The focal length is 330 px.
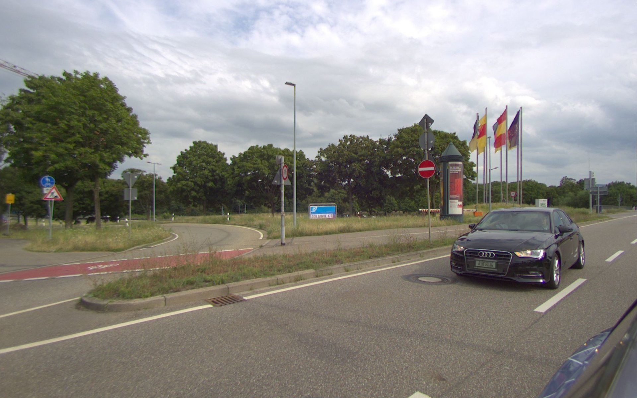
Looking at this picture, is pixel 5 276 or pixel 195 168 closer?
pixel 5 276

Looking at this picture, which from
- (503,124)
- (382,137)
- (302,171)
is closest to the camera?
(382,137)

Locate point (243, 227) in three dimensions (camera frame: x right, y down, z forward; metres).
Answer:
(-5.80, 2.50, 26.87)

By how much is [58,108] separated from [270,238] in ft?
76.5

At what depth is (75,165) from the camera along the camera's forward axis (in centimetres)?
2487

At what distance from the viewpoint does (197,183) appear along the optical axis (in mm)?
54442

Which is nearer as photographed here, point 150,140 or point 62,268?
point 62,268

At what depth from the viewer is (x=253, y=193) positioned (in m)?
51.6

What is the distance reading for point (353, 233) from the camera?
605 inches

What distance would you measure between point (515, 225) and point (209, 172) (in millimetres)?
50183

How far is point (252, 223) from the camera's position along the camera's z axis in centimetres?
2792

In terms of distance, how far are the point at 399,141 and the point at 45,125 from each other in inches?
1438

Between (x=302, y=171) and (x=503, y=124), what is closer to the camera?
(x=302, y=171)

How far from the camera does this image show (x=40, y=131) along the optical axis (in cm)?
2689

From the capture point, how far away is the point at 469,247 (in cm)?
633

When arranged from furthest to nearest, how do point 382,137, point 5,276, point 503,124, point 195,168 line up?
point 503,124 > point 195,168 > point 382,137 > point 5,276

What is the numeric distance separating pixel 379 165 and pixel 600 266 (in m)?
41.0

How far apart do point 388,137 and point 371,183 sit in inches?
301

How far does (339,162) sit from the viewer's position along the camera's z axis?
48.6 metres

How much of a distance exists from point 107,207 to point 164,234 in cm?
5546

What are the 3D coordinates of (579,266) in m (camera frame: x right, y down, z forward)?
(6.11, 1.57, 7.58)

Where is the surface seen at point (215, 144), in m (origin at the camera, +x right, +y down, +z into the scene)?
(-16.78, -8.26, 56.01)

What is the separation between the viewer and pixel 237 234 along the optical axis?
20.1 m
